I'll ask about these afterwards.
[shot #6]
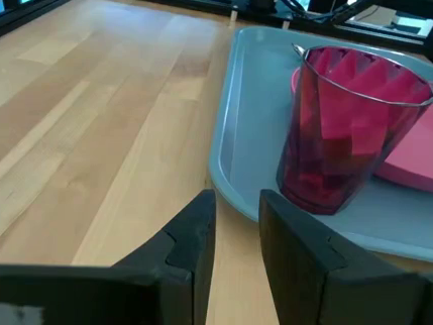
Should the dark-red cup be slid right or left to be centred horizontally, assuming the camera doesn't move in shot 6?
left

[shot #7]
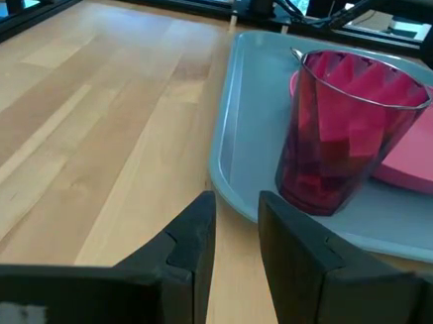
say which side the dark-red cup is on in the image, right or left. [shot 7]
right

